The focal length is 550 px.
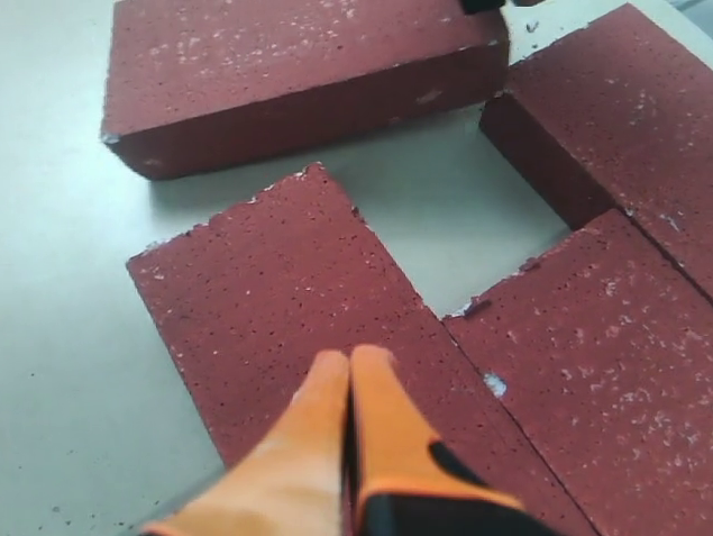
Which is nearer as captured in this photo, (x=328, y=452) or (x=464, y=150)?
(x=328, y=452)

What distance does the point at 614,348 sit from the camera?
27.1 cm

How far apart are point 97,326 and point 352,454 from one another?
10.56 inches

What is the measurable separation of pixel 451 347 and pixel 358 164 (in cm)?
15.4

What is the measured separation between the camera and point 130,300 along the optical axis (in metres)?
0.333

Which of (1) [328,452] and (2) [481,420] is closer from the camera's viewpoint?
(1) [328,452]

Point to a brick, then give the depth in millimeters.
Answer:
(302, 302), 280 millimeters

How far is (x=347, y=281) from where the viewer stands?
28.4 cm

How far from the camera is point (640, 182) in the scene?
0.307 metres

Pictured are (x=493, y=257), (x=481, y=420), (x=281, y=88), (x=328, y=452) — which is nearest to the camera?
(x=328, y=452)

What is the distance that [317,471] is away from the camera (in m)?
0.074

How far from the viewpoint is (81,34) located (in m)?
0.419

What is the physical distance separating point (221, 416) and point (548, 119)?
0.243 m

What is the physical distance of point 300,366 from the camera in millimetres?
267

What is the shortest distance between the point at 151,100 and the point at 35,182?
0.368ft

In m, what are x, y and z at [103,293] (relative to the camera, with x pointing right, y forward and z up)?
(-0.151, 0.335, -0.015)

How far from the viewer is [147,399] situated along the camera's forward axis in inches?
12.23

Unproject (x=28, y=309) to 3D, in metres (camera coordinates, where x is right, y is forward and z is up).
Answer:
(-0.194, 0.332, -0.024)
